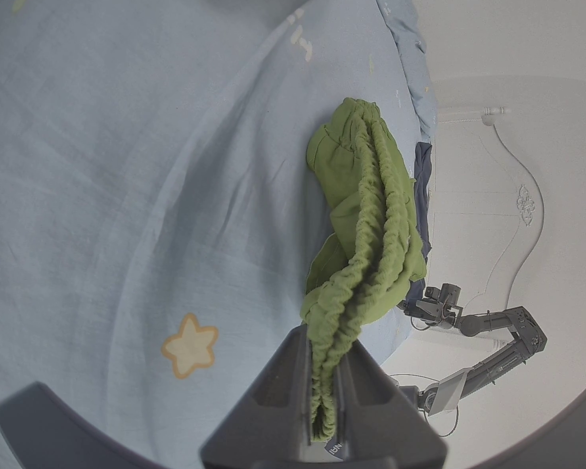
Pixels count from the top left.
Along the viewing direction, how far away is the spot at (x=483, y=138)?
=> Maybe 834 mm.
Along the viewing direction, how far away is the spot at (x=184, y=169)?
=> Maybe 96 mm.
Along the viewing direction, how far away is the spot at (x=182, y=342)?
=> Maybe 101 mm.
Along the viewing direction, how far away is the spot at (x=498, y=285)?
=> Maybe 658 mm.
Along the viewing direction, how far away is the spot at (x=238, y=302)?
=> Maybe 129 mm.
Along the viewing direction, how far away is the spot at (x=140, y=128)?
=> Maybe 76 mm.
